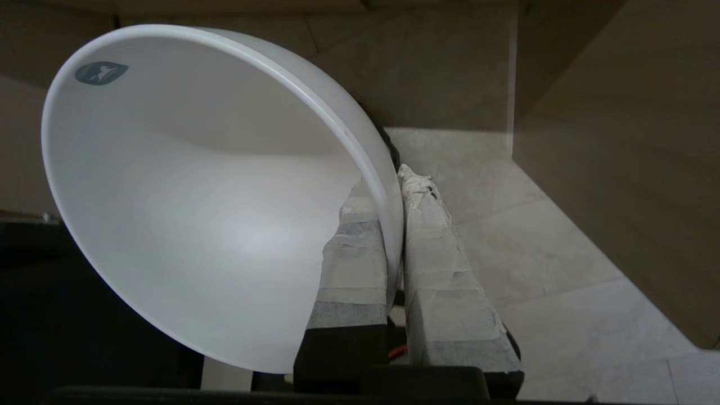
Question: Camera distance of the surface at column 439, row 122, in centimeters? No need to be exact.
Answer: 110 centimetres

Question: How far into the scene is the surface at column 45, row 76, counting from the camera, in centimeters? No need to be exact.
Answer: 99 centimetres

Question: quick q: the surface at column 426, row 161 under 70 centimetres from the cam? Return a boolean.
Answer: False

